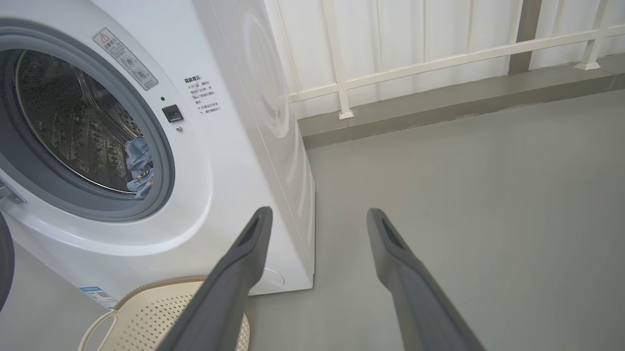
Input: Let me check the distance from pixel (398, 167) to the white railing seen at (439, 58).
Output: 57.9 cm
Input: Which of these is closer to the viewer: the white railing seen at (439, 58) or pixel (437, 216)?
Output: pixel (437, 216)
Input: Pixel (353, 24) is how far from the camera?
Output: 95.1 cm
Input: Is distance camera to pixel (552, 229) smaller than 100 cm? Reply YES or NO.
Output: YES
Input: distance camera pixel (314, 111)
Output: 115.9 cm
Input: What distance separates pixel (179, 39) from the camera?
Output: 25.6 cm
